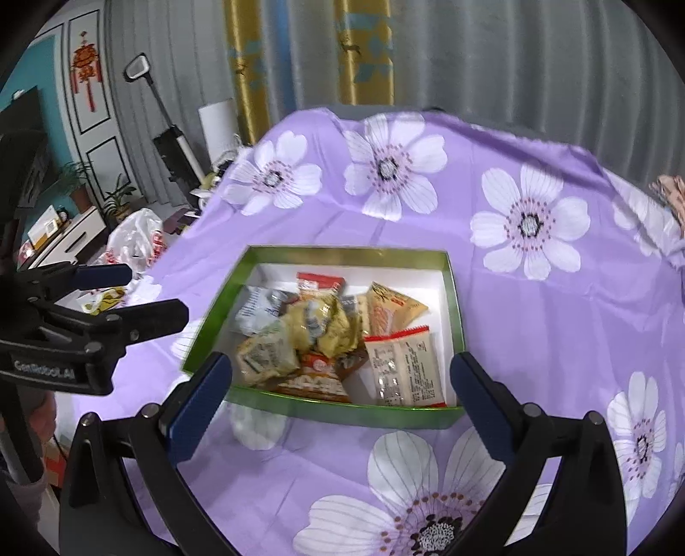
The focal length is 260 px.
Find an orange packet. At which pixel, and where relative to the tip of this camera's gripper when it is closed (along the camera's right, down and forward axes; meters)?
(392, 307), offset (0.053, -0.004, 0.164)

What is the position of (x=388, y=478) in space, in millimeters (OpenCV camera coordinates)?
(40, 183, 187)

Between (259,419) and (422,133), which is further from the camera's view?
(422,133)

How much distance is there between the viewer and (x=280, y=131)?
57.0cm

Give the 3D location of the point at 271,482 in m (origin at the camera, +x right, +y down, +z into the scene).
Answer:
(-0.069, 0.194, 0.188)

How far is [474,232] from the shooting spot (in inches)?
17.27

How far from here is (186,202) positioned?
159.0cm

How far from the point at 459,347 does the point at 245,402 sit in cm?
21.8

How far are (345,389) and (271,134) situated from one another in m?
0.622

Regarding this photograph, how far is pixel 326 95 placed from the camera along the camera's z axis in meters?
0.833

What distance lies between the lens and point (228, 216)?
0.530m

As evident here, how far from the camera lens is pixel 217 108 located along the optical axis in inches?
32.15

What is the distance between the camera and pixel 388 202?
514 mm

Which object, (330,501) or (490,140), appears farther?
(490,140)

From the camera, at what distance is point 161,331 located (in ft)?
0.338

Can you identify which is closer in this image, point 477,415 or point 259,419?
point 477,415

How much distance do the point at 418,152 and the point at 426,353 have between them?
37.3 centimetres

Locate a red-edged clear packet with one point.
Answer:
(403,370)

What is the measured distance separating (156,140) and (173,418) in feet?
4.487
